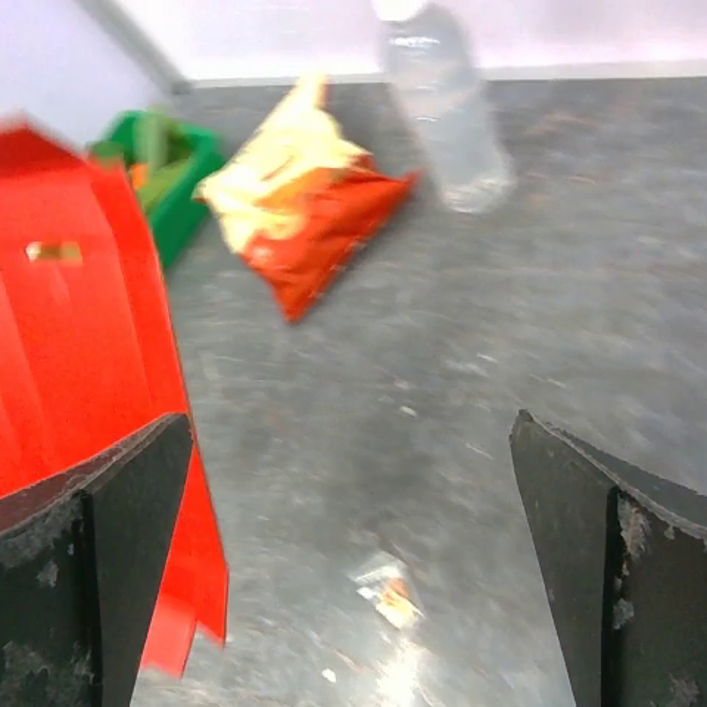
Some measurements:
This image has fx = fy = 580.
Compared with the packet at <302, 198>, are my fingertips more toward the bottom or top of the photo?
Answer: bottom
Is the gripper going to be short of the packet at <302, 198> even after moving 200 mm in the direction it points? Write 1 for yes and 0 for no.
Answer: 1
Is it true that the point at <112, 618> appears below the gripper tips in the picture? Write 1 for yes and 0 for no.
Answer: 1
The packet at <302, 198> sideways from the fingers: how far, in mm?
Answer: left by 45 mm
